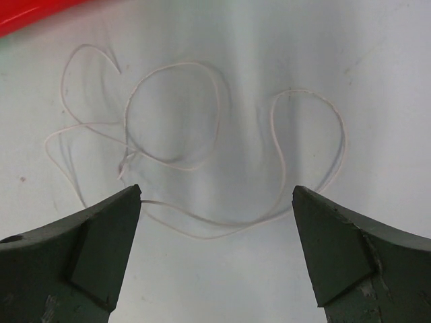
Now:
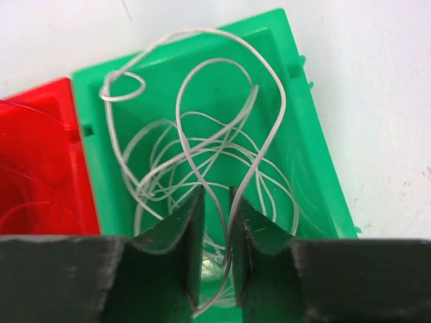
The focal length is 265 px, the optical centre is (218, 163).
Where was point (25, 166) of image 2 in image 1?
out of view
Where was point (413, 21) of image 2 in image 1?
out of view
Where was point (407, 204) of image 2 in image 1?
out of view
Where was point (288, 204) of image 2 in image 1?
out of view
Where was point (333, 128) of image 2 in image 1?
out of view
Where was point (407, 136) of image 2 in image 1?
out of view
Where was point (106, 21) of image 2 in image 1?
out of view
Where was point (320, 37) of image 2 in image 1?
out of view
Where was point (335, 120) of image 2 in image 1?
out of view
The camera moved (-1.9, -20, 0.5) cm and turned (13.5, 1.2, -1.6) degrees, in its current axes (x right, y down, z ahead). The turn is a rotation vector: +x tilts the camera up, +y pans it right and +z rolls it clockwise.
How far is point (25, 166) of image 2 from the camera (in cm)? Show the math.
Same point in image 1: out of view, so can't triangulate
Depth by eye ≈ 21.2 cm
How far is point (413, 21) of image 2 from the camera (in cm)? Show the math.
Same point in image 1: out of view, so can't triangulate
Depth by eye ≈ 19.8 cm
